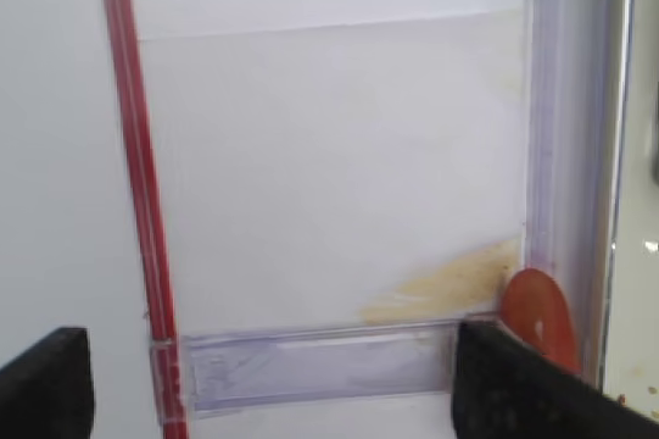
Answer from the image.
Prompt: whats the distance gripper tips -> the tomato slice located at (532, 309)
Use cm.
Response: ~15.4 centimeters

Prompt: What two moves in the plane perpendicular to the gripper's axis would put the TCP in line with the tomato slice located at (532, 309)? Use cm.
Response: right 10.3 centimeters; down 4.5 centimeters

